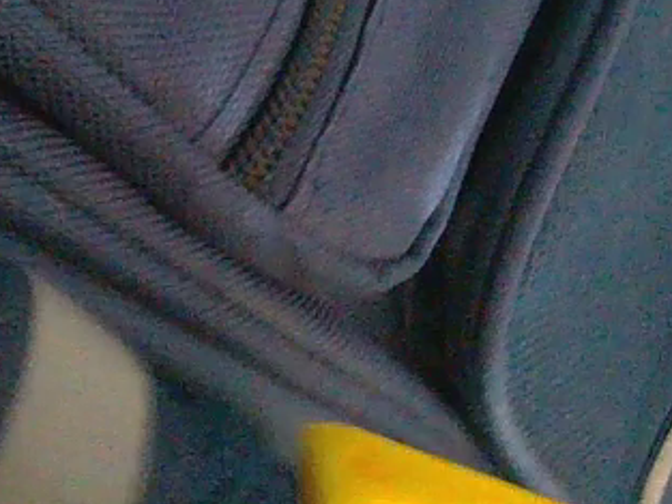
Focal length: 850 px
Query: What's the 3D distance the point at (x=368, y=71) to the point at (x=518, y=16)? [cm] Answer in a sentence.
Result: They're about 3 cm apart.
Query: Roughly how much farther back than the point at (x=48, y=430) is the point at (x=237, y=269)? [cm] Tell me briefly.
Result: 4 cm.
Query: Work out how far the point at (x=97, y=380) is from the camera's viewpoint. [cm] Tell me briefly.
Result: Maybe 7 cm.
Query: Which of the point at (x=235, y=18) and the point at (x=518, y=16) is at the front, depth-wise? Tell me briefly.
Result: The point at (x=235, y=18), I think.
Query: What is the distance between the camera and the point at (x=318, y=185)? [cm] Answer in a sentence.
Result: Its depth is about 12 cm.
